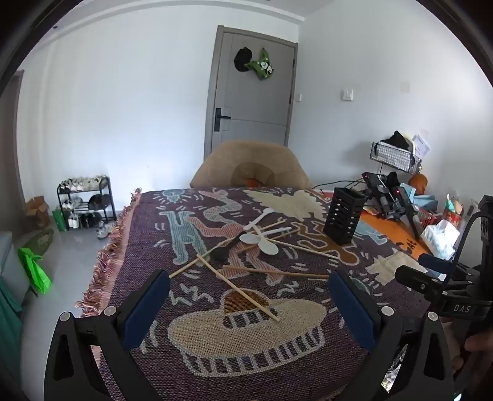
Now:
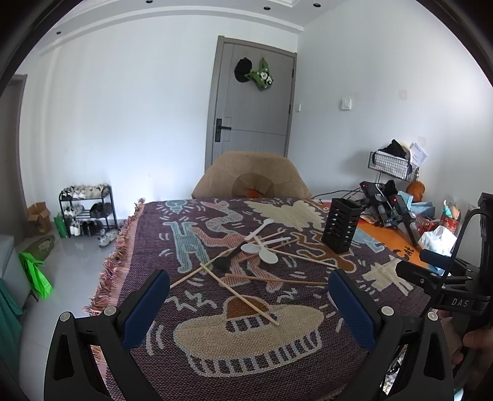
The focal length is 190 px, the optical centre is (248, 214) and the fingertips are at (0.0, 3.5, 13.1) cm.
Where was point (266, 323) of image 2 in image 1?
[265, 319]
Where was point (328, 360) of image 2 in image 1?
[331, 359]
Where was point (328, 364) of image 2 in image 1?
[331, 363]
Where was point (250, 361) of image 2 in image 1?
[248, 360]
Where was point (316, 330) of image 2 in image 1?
[319, 326]
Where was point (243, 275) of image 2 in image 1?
[242, 267]
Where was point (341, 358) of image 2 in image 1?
[344, 356]
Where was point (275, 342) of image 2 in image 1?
[275, 339]
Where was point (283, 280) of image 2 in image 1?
[283, 272]
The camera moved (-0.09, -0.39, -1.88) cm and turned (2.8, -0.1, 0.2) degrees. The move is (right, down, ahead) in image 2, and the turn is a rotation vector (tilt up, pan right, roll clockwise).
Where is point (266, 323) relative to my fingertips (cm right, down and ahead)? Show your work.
Match in image 1: (265, 319)
Lens distortion: too large to triangulate
Depth by eye ≈ 24.5 cm
Right of the camera ≈ 2.6 cm
Down from the camera ≈ 15.9 cm
From the fingertips = (right, down, depth) - fingertips = (2.6, 15.9, 24.5) - (0.0, 3.5, 13.1) = (2.6, 12.4, 11.4) cm
Between the fingers? no
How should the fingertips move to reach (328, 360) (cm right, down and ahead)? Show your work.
Match in image 1: (331, 359)
Lens distortion: too large to triangulate
Depth by eye ≈ 18.3 cm
Right of the camera ≈ 10.9 cm
Down from the camera ≈ 19.7 cm
From the fingertips = (right, down, depth) - fingertips = (10.9, 19.7, 18.3) - (0.0, 3.5, 13.1) = (10.9, 16.2, 5.2) cm
Between the fingers? no
